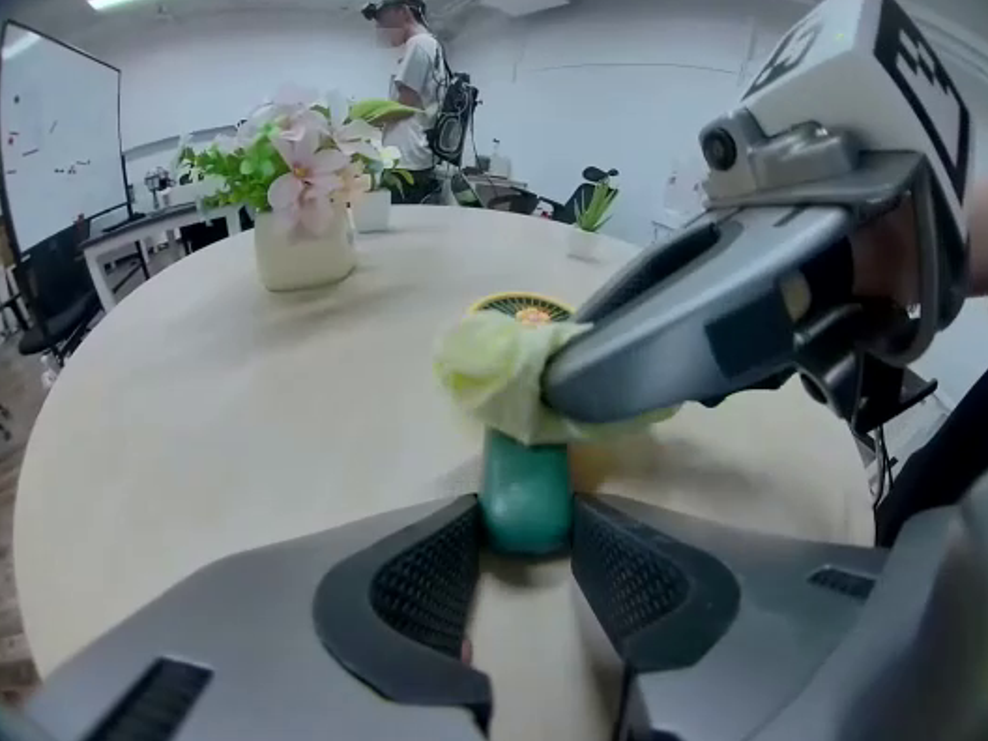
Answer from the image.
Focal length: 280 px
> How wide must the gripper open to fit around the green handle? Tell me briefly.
Around 2.8 cm, I'd say.
